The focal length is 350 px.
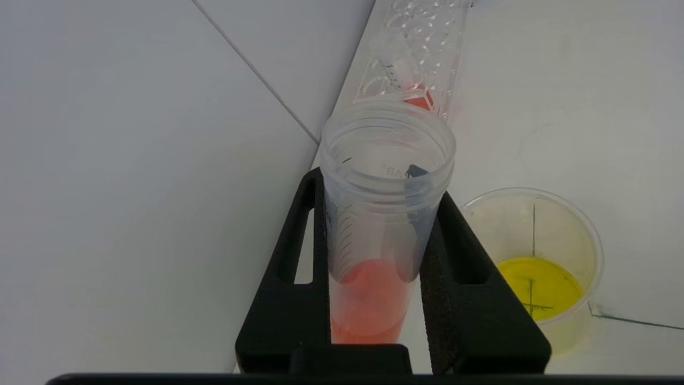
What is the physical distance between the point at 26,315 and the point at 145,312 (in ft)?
0.269

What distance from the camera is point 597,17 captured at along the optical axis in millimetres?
377

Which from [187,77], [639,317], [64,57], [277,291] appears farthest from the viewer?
[187,77]

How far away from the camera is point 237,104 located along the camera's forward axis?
1.259 feet

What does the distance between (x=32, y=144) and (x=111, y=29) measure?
0.112 meters

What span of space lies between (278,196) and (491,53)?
32.1cm

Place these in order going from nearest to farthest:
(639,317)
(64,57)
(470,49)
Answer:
(639,317) → (64,57) → (470,49)

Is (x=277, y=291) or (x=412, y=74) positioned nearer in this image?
(x=277, y=291)

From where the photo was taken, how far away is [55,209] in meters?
0.247

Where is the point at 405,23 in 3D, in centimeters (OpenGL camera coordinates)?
(9.8, 24.2, -49.9)

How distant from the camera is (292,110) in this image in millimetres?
457

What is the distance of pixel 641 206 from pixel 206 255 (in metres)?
0.385

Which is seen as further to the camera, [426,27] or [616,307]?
[426,27]

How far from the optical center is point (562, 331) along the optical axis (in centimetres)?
24.9

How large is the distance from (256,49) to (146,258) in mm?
257

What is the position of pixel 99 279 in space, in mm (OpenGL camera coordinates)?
(-189, -70, -269)

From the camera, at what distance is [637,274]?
0.245m

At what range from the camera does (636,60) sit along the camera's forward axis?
1.080 ft

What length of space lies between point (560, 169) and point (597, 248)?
7.9 cm

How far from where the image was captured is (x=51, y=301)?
0.244 meters

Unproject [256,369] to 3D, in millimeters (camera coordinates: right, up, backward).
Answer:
(-16, -34, -66)

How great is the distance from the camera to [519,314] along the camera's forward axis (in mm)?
69

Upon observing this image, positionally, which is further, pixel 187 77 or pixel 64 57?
pixel 187 77
